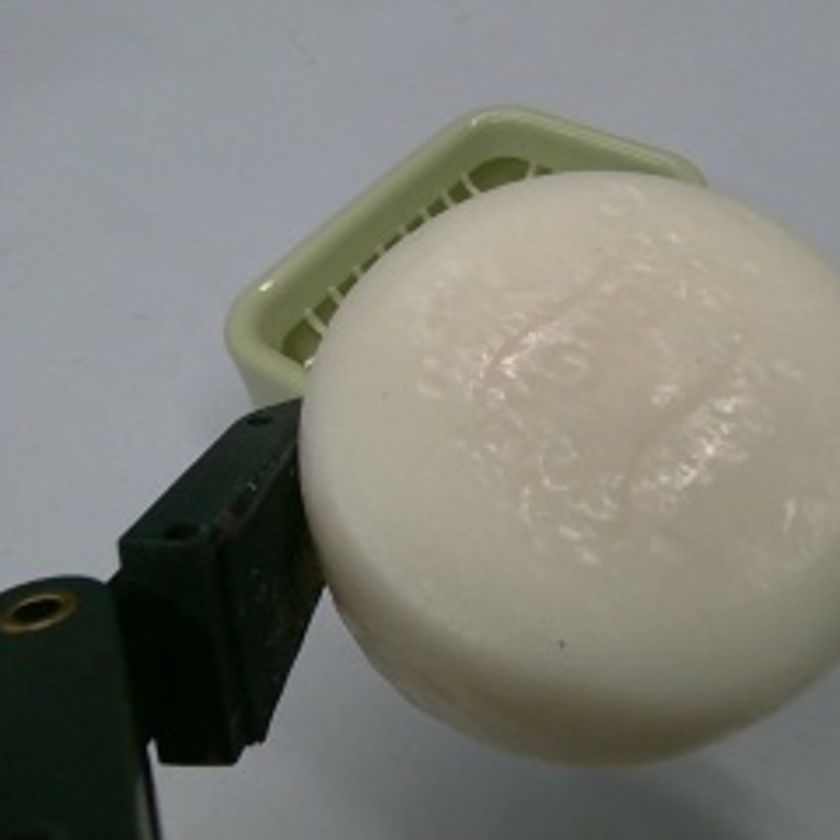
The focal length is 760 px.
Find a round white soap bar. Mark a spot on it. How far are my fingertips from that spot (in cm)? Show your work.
Where the fingertips would meet: pixel (583, 464), depth ≈ 11.2 cm
Round white soap bar: pixel (610, 435), depth ≈ 7.0 cm
Forward = object depth - fingertip depth = 7.0 - 11.2 = -4.2 cm
Right of the fingertips ≈ -0.1 cm
Down from the fingertips ≈ -0.5 cm
Distance = sqrt(forward^2 + right^2 + down^2) = sqrt((-4.2)^2 + (-0.1)^2 + (-0.5)^2) = 4.2 cm
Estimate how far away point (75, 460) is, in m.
0.20
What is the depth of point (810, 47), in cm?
30.4
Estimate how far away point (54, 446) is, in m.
0.21
